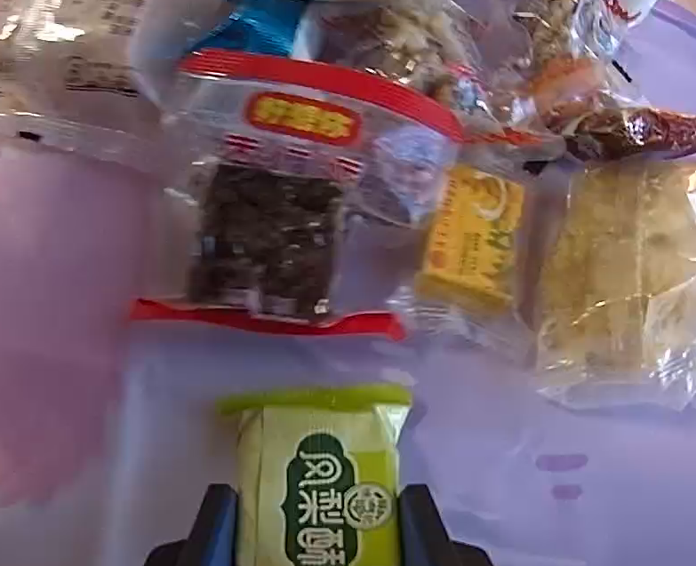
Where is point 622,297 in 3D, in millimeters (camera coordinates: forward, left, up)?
(126, -70, -2)

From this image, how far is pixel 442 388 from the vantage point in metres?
0.15

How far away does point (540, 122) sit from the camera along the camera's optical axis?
16.9 cm

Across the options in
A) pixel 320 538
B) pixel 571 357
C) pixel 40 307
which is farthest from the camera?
pixel 40 307

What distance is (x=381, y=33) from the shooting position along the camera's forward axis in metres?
0.17

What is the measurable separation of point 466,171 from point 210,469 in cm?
11.0

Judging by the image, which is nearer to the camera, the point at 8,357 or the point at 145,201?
the point at 8,357

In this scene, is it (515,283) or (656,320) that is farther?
(515,283)

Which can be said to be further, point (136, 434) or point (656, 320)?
point (136, 434)

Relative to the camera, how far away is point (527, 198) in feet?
0.53

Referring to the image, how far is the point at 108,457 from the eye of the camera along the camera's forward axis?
0.452ft

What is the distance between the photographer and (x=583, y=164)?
16.8 centimetres

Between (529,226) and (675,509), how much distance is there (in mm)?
103

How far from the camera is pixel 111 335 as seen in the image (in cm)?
15.3

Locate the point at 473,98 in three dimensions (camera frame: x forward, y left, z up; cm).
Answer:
(16.3, -4.0, 5.9)

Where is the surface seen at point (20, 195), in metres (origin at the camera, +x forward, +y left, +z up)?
(0.172, 0.118, 0.036)

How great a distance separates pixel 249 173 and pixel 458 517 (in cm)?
11.0

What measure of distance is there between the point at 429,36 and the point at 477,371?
108 mm

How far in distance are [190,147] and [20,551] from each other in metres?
0.13

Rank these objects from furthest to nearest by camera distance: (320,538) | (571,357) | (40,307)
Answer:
(40,307) → (571,357) → (320,538)

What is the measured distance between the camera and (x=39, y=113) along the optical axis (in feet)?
0.51

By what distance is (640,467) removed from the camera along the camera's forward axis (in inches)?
5.76

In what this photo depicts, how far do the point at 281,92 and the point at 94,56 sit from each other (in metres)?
0.06
